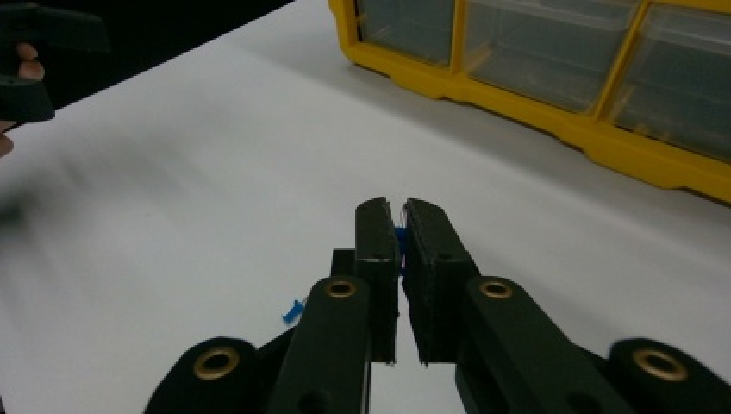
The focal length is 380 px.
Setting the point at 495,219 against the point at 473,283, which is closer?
the point at 473,283

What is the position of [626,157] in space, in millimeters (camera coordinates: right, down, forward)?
(180, -34, 254)

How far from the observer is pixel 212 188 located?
299 millimetres

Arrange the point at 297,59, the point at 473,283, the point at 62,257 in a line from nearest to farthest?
the point at 473,283, the point at 62,257, the point at 297,59

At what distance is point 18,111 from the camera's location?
194 millimetres

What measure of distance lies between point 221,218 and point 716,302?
30.6cm

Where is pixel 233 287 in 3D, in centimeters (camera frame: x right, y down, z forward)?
(-8.2, 5.0, 23.5)

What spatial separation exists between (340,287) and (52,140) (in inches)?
17.05

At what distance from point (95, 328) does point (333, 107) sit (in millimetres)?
253

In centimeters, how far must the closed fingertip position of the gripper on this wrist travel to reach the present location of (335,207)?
16.2

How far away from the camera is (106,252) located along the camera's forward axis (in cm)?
26.5

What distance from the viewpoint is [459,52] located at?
0.312 m

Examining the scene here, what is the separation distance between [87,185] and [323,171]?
206mm

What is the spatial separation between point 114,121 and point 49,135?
6.4 cm

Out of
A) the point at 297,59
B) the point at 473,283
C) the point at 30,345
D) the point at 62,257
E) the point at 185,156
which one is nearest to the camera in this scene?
the point at 473,283

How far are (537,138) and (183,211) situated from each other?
282 millimetres

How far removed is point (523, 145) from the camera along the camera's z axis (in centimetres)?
29.4

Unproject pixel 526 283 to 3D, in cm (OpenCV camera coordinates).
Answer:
(9.5, 4.4, 21.6)

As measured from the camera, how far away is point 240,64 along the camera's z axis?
0.438 metres

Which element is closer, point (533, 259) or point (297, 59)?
point (533, 259)

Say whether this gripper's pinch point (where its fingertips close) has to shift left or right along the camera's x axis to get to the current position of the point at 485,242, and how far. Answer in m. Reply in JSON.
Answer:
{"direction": "right", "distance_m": 0.068}

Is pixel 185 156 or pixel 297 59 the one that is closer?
pixel 185 156

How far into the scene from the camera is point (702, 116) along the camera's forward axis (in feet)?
0.726

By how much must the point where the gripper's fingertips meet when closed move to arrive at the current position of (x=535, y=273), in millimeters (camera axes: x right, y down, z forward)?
(92, 30, 108)

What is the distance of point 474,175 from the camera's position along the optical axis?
0.279 m

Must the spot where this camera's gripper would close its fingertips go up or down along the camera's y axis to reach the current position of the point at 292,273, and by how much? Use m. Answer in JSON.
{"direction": "down", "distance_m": 0.033}

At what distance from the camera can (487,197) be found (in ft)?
0.864
